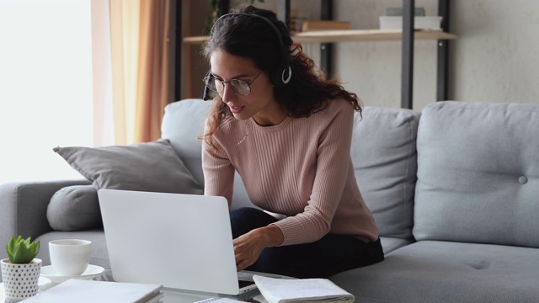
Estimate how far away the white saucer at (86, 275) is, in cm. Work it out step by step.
Endpoints: (40, 273), (104, 272)
Physical size ≈ 15.8 cm
Size in the image = sqrt((104 - 40)^2 + (273 - 272)^2) = 64 px
Focal length ≈ 1130 px
Distance = focal length * physical size / size in the image = 1130 * 15.8 / 64 = 279.0 cm
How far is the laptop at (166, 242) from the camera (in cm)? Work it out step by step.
Endpoints: (98, 190), (254, 286)
Physical size ≈ 43.4 cm
Size in the image = sqrt((254 - 98)^2 + (286 - 190)^2) = 183 px
Distance = focal length * physical size / size in the image = 1130 * 43.4 / 183 = 268.0 cm
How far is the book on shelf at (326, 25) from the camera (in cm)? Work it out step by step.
Endpoints: (302, 26), (350, 23)
Physical size ≈ 21.7 cm
Size in the image = sqrt((350 - 302)^2 + (26 - 23)^2) = 48 px
Distance = focal length * physical size / size in the image = 1130 * 21.7 / 48 = 510.9 cm
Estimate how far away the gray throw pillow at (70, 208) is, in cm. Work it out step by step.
Endpoints: (46, 212), (100, 212)
Physical size ≈ 17.7 cm
Size in the image = 100 - 46 = 54 px
Distance = focal length * physical size / size in the image = 1130 * 17.7 / 54 = 370.4 cm
